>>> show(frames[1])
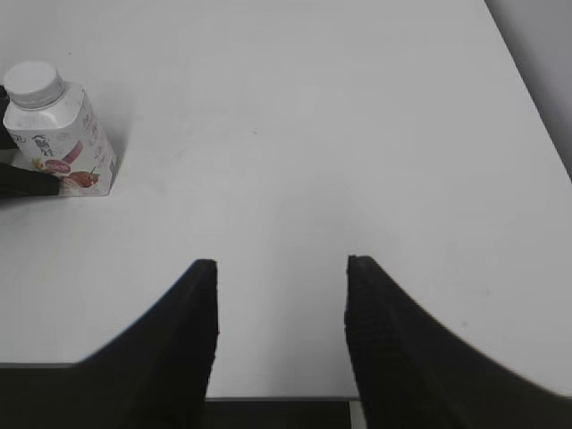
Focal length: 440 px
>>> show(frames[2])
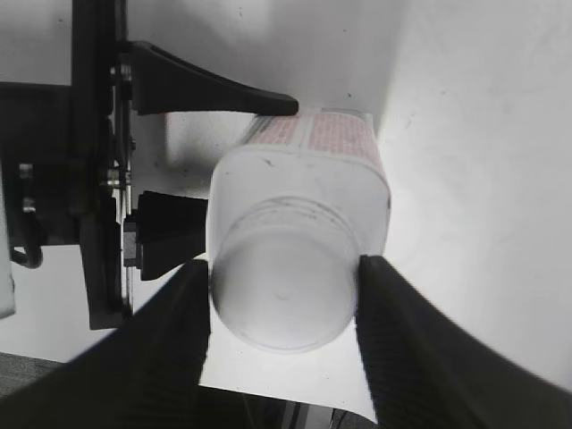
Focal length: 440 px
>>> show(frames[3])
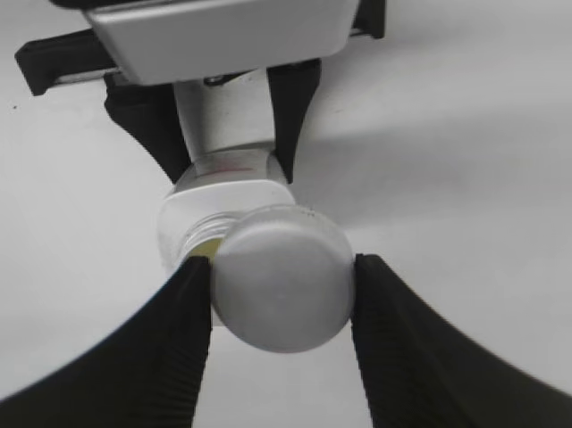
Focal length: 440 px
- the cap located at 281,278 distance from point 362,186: 0.167m
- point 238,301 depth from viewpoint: 0.115m
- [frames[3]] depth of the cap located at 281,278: 0.113m
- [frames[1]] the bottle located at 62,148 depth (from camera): 0.358m
